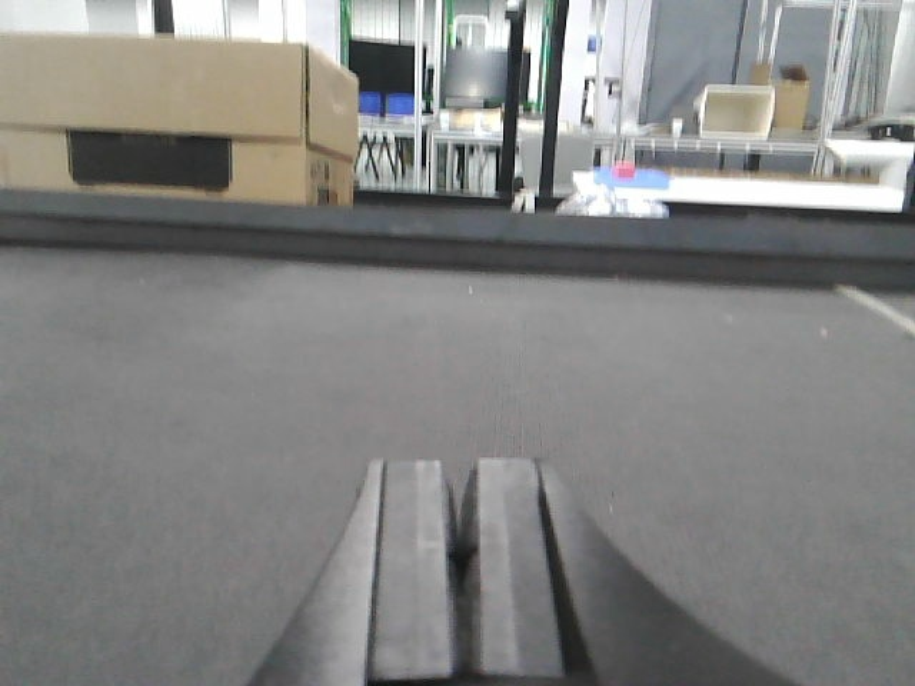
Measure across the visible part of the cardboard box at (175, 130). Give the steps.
True size ≈ 21.2 cm
Edge pixels: (172, 195), (181, 40)
Apparent size = √((181 − 172)² + (195 − 40)²) = 155 px
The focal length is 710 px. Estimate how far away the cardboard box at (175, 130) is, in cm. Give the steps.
Distance = focal length × true size / apparent size = 710 × 21.2 / 155 = 97.1 cm
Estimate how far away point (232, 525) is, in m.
0.41
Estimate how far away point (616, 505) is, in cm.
43.4
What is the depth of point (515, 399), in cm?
57.8
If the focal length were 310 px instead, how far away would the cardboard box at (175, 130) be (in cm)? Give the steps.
Distance = focal length × true size / apparent size = 310 × 21.2 / 155 = 42.4 cm
